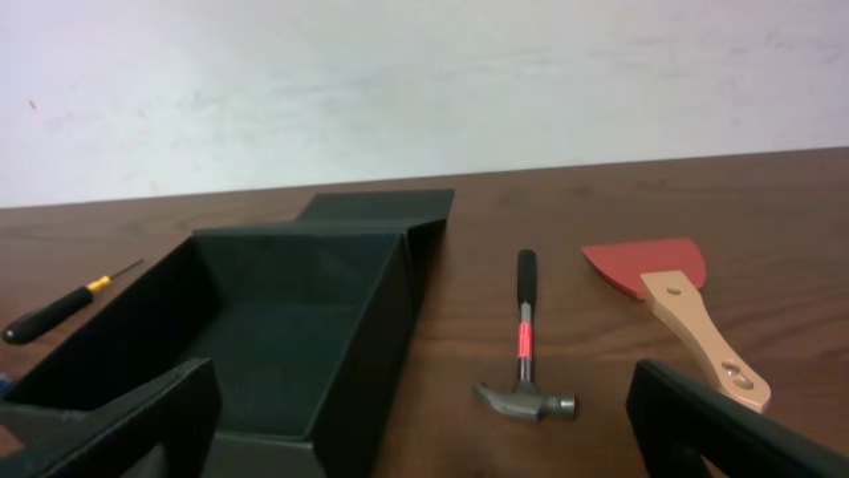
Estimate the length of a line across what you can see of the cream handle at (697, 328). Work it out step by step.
Real size ≈ 12.5 cm
Edge pixels: (652, 273), (764, 410)
Size in the image = √((764 − 652)² + (410 − 273)²) = 177 px
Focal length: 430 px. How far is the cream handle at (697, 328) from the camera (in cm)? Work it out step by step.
Depth = focal length × real size / size in the image = 430 × 12.5 / 177 = 30.4 cm
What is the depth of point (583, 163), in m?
0.587
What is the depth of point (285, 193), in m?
0.642
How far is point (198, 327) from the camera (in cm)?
38.8
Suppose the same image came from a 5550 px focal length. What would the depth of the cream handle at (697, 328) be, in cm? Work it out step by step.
Depth = focal length × real size / size in the image = 5550 × 12.5 / 177 = 391.9 cm
